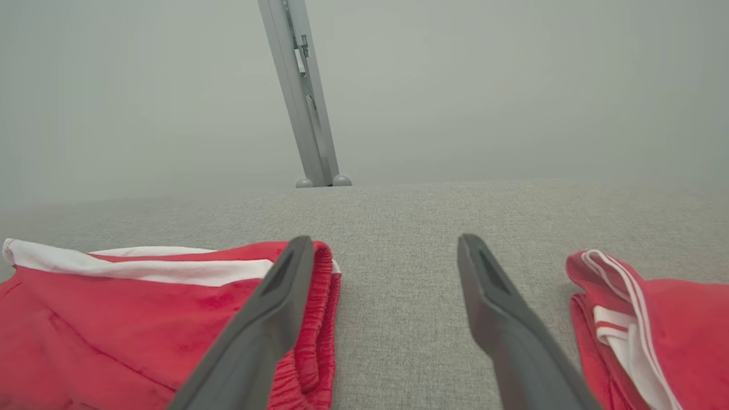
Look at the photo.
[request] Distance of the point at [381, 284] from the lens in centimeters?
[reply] The depth is 25.9 centimeters.
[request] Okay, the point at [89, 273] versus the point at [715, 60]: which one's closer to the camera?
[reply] It's the point at [89, 273].
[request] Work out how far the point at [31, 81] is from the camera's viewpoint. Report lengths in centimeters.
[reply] 74.9 centimeters.
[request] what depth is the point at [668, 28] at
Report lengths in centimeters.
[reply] Approximately 49.3 centimeters.
